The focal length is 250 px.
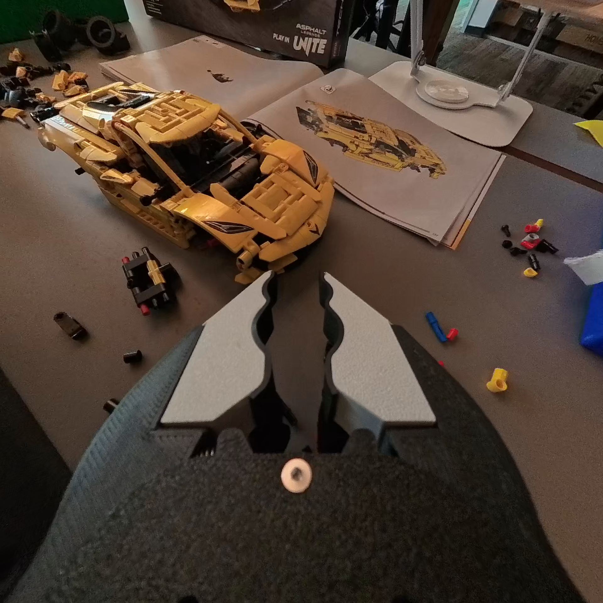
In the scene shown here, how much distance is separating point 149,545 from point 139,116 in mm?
257

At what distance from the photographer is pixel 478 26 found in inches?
97.83

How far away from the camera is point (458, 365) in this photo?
177 millimetres

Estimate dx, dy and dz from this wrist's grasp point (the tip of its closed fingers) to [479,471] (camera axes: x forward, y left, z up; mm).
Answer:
(-99, -39, -51)

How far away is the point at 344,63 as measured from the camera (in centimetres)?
42.2

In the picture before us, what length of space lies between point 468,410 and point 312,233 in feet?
0.510

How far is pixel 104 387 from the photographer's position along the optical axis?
158 mm

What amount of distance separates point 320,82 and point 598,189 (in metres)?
0.352

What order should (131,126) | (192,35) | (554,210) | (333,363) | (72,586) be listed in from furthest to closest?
(192,35), (554,210), (131,126), (333,363), (72,586)

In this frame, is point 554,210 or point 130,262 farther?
point 554,210

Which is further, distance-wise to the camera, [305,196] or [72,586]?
[305,196]

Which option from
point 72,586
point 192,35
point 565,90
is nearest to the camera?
point 72,586

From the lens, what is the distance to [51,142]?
0.702ft

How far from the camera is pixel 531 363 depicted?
0.181 meters

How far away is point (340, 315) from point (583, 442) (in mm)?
188

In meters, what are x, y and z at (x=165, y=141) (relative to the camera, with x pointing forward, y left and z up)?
(0.176, 0.095, 0.112)

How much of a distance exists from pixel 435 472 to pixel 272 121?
0.323m

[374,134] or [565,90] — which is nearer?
[374,134]

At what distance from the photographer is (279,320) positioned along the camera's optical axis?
188mm

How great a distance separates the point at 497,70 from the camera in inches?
84.80

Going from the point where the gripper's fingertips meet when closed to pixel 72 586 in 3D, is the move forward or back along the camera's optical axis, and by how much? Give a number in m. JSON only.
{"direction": "back", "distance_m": 0.115}

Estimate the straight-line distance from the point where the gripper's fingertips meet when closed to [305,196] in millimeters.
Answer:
84

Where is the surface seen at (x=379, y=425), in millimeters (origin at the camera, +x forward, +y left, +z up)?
(63, -19, -31)

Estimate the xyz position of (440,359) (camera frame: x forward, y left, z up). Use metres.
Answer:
(0.179, -0.099, -0.041)

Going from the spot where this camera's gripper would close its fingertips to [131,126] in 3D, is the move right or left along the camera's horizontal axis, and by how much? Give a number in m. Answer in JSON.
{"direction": "left", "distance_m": 0.124}

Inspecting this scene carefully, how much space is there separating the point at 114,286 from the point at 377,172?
0.898 feet

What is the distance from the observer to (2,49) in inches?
15.08
